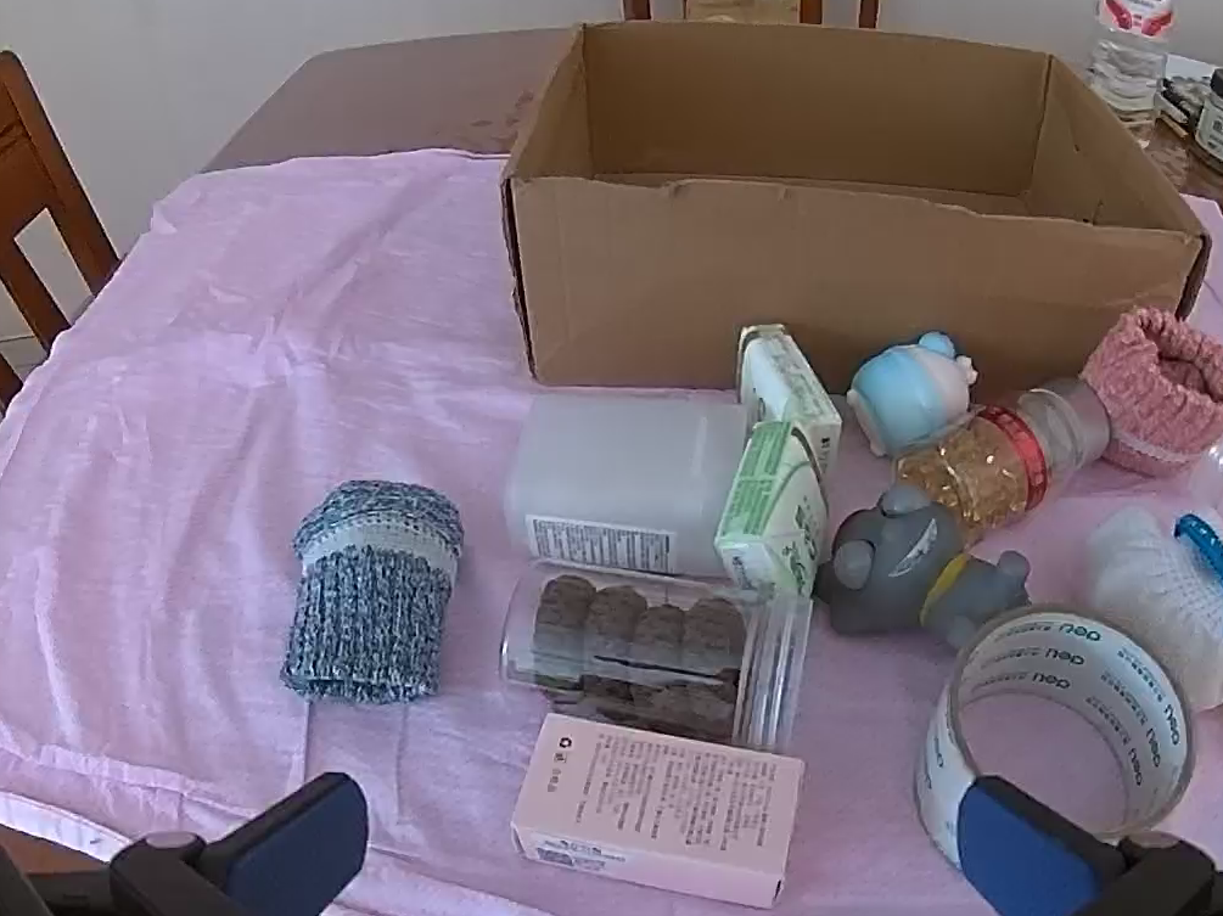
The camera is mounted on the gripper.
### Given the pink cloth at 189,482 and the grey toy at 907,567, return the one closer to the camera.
the grey toy

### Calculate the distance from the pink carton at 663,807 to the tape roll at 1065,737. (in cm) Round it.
14 cm

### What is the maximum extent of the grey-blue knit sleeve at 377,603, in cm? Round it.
8 cm

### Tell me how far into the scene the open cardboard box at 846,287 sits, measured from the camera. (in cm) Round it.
34 cm

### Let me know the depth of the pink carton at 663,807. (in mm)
246 mm

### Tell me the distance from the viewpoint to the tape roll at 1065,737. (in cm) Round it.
29 cm

